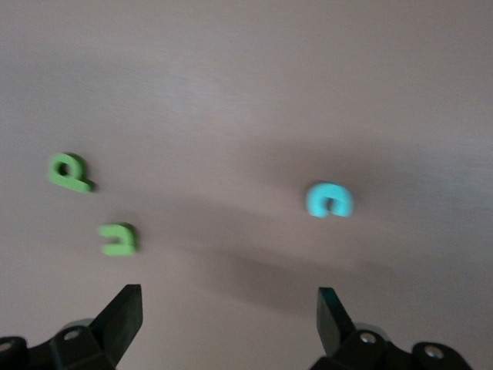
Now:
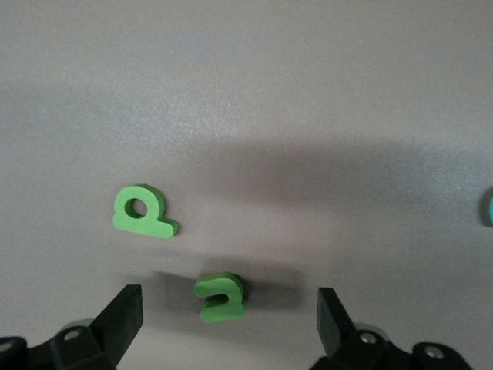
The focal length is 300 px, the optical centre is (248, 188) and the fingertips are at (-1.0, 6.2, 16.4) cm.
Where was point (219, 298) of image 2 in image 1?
[116, 239]
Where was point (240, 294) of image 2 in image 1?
[131, 238]
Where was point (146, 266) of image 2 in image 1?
[66, 210]
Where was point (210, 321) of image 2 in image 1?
[109, 254]
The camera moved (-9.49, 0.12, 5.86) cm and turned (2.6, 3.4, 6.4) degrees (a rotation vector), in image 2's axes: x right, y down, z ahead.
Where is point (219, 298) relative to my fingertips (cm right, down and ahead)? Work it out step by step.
In image 1: (116, 239)
Lens distortion: small
Corrected for the turn = (116, 239) rotated by (-2.6, -3.4, -6.4) degrees = (100, 271)
Parallax in x = 100 - 219 = -119 px
Pixels from centre = 100 - 248 = -148 px
Depth = (focal length * move right - pixels from centre * move ahead) / parallax = (300 * (-9.49) - (-148) * 5.86) / (-119) = (-2847 - (-867.28)) / (-119) = -1979.72 / (-119) = 16.6 cm
Right of the camera = (x - centre x) * depth / focal length = (219 - 248) * 16.6 / 300 = -1.6 cm
Down from the camera = (y - centre y) * depth / focal length = (298 - 188) * 16.6 / 300 = 6.1 cm
From the fingertips = (right, down, depth) - fingertips = (-1.6, 6.1, 16.6) - (-1.0, 6.2, 16.4) = (-0.6, -0.1, 0.2) cm
Would the fingertips close on that exact spot? yes
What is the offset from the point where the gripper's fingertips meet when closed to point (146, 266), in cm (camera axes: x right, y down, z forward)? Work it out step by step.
In image 1: (66, 210)
Lens distortion: small
Corrected for the turn = (66, 210) rotated by (-2.6, -3.4, -6.4) degrees = (44, 247)
Parallax in x = 44 - 146 = -102 px
Pixels from centre = 44 - 248 = -204 px
Depth = (focal length * move right - pixels from centre * move ahead) / parallax = (300 * (-9.49) - (-204) * 5.86) / (-102) = (-2847 - (-1195.44)) / (-102) = -1651.56 / (-102) = 16.2 cm
Right of the camera = (x - centre x) * depth / focal length = (146 - 248) * 16.2 / 300 = -5.5 cm
Down from the camera = (y - centre y) * depth / focal length = (266 - 188) * 16.2 / 300 = 4.2 cm
From the fingertips = (right, down, depth) - fingertips = (-5.5, 4.2, 16.2) - (-1.0, 6.2, 16.4) = (-4.5, -2.0, -0.2) cm
Would the fingertips close on that exact spot? no
